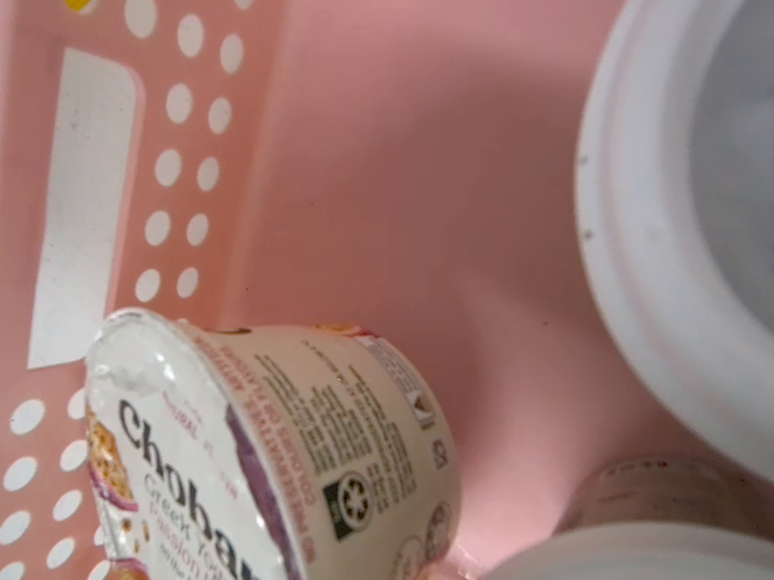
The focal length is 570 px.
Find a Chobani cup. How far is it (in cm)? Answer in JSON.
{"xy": [275, 473], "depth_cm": 8.6}
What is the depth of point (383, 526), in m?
0.10
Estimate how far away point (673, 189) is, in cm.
5.9
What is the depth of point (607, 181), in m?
0.06
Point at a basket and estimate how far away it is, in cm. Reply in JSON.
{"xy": [308, 192], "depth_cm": 16.6}
